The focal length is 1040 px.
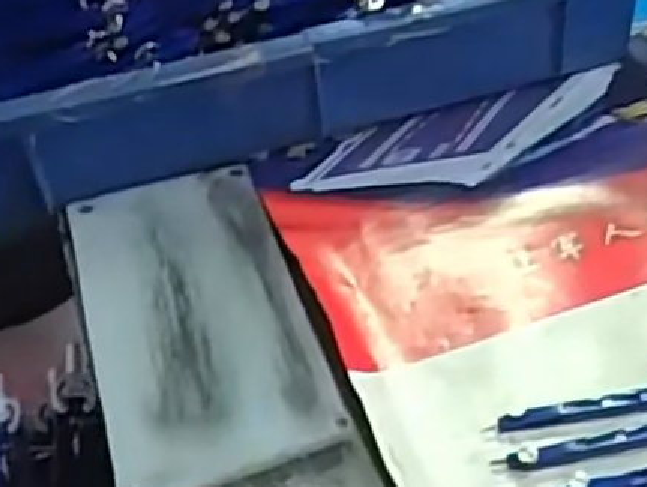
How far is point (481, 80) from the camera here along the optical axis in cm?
58.5

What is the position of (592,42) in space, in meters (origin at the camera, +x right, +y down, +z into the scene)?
(0.158, -0.118, 0.599)

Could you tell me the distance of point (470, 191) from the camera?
54.2cm

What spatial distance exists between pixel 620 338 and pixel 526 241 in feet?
0.25

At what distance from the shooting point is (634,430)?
0.41 meters

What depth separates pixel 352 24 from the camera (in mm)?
534

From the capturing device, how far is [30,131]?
0.51 m

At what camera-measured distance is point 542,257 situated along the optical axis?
493 mm

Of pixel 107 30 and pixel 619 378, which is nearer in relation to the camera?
pixel 619 378

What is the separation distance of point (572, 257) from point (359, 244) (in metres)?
0.10

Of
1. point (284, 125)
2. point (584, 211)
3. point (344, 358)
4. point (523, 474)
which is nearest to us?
point (523, 474)

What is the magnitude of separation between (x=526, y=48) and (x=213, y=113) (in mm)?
179

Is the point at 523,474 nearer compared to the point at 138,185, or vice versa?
the point at 523,474

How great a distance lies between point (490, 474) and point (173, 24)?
0.31 meters

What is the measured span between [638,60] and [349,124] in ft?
0.60

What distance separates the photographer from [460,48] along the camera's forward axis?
56.2 cm

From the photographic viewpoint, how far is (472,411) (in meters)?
0.42

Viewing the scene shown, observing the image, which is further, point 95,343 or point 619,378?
point 95,343

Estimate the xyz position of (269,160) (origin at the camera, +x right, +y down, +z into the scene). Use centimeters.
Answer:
(-2.9, -4.6, 57.9)

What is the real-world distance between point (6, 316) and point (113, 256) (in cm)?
23.1

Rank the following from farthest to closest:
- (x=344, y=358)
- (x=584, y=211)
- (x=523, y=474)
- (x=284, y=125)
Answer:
(x=284, y=125) > (x=584, y=211) > (x=344, y=358) > (x=523, y=474)

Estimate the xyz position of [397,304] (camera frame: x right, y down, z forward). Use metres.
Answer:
(0.034, 0.028, 0.478)

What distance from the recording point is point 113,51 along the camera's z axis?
579 mm
